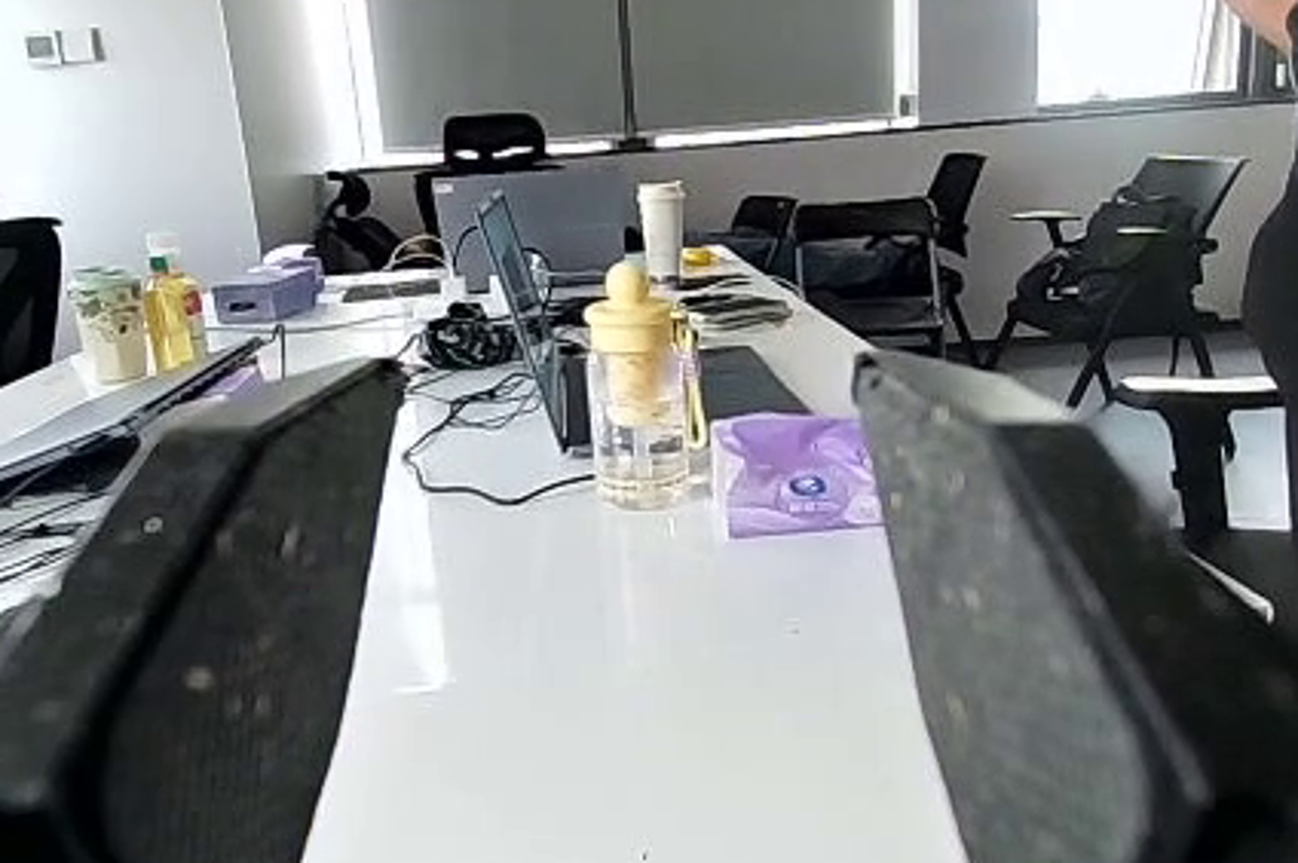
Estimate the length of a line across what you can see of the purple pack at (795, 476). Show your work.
Actual size ≈ 7.9 cm
Edges: (791, 418), (799, 531)
Apparent size = √((799 - 791)² + (531 - 418)²) = 113 px
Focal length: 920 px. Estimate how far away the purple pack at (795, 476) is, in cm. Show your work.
Distance from the camera = focal length · actual size / apparent size = 920 · 7.9 / 113 = 64.3 cm
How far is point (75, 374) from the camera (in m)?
1.271
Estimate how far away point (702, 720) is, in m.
0.453
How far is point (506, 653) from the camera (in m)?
0.525
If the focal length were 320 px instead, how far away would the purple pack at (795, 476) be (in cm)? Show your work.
Distance from the camera = focal length · actual size / apparent size = 320 · 7.9 / 113 = 22.4 cm
